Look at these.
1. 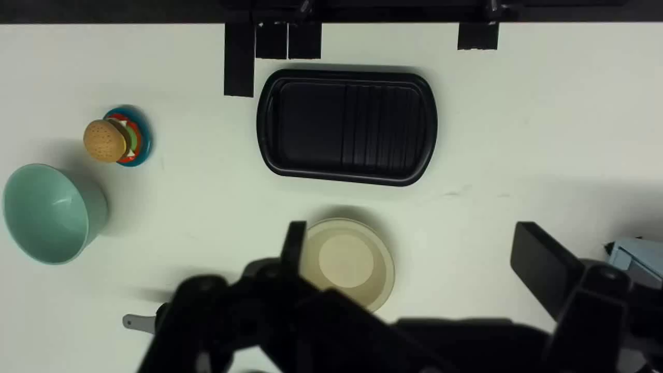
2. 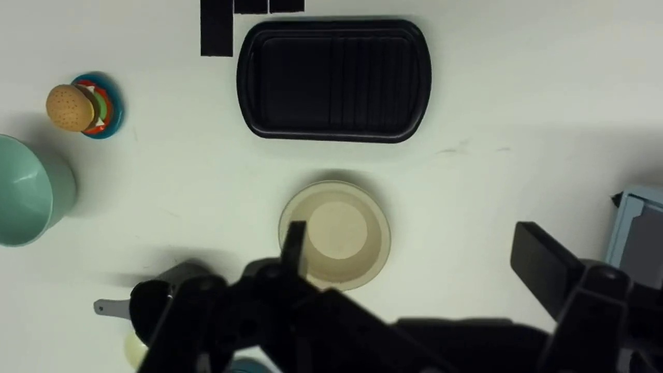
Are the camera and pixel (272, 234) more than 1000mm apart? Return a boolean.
False
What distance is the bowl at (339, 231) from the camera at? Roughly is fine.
555mm
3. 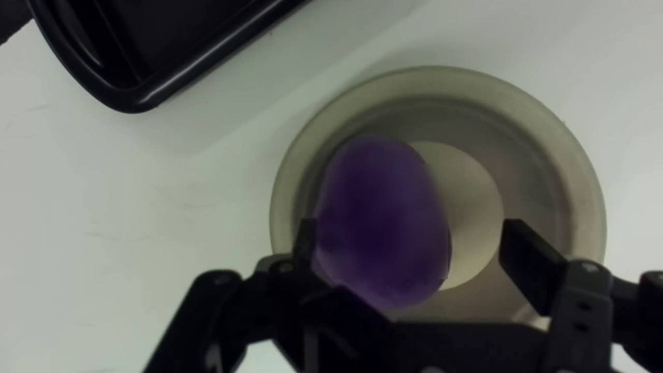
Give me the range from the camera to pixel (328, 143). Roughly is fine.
190mm
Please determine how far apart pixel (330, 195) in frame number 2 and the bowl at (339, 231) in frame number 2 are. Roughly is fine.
57mm
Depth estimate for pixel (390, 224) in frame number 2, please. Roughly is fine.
544mm
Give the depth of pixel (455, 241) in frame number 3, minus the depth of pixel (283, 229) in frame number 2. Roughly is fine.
-321mm
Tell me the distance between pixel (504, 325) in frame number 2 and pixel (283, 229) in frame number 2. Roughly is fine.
456mm
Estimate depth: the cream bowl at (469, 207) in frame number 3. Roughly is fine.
211mm
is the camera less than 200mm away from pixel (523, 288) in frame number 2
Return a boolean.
False
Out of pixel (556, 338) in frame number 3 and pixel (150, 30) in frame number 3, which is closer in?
Pixel (556, 338) in frame number 3
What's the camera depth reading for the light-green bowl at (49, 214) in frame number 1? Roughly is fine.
671mm
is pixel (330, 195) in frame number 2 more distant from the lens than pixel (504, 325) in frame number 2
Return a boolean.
True
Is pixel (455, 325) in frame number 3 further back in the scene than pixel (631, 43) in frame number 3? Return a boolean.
False
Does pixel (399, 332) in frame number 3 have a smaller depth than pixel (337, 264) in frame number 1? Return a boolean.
True
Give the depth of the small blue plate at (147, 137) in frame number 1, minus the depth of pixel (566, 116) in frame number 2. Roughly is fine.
154mm
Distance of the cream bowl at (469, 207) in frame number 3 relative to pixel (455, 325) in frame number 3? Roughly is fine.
125mm
